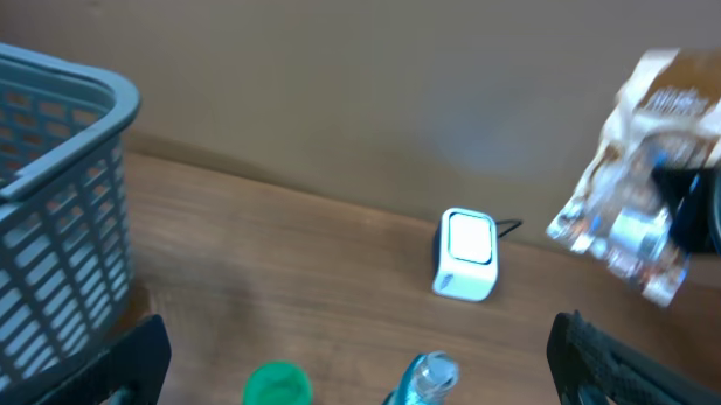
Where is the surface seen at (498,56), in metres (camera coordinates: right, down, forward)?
(0.191, -0.203, 0.523)

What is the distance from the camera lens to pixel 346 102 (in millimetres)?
595

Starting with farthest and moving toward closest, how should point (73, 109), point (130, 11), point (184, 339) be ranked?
point (130, 11), point (184, 339), point (73, 109)

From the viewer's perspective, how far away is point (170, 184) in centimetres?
66.2

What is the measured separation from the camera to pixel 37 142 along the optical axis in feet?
1.330

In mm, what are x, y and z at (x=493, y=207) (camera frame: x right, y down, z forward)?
(242, 9, 689)

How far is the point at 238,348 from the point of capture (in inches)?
18.53

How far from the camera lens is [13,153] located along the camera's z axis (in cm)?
42.0

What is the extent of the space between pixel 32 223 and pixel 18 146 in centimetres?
20.1

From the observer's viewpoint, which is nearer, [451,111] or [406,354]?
[406,354]

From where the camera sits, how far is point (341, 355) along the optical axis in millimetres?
490

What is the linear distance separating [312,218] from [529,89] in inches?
15.78

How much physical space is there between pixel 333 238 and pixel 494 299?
0.921 feet

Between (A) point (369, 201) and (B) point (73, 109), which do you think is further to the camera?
(A) point (369, 201)

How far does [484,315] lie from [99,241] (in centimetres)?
51.2

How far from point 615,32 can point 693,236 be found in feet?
1.052

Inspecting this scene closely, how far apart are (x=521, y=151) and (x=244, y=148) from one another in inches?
18.58

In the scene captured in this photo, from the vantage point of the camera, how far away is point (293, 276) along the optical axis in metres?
0.568

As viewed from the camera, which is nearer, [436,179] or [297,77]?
[297,77]

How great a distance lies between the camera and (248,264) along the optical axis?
0.568 m

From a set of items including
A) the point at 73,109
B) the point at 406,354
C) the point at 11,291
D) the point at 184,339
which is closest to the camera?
the point at 11,291

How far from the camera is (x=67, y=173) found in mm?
266

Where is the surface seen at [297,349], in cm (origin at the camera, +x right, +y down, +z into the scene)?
(-8.1, 18.9, 48.5)
